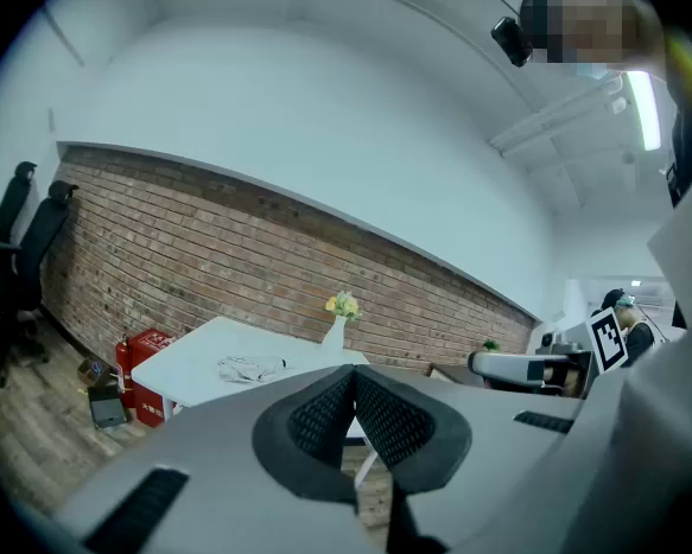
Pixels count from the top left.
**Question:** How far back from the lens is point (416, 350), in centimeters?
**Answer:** 108.8

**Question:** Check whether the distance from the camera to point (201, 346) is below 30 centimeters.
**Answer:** Nope.

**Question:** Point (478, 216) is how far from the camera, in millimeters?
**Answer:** 1042

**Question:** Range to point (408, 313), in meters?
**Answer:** 1.064

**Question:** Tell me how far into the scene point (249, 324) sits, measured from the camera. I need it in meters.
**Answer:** 0.825

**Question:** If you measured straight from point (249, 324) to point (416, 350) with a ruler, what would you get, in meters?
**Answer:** 1.013

